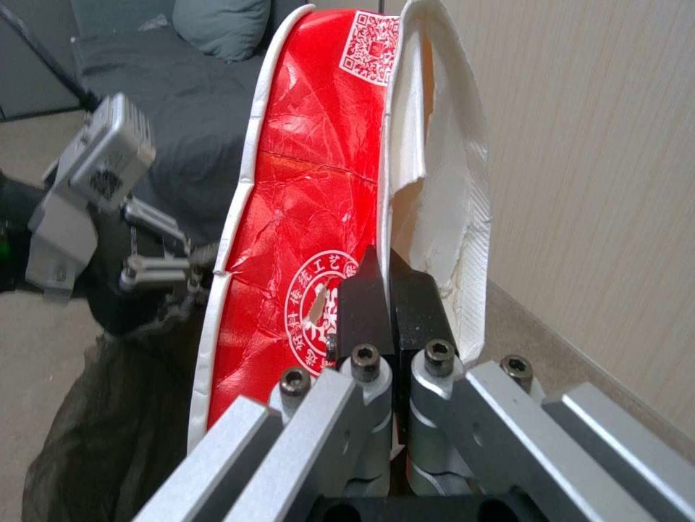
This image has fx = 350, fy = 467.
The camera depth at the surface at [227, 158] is 30.9 inches.
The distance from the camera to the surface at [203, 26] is 47.4 inches.
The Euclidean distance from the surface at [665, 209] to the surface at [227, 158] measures 32.8 inches.
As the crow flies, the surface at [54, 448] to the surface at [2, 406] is 19.0 inches.
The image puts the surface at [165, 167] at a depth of 28.1 inches.
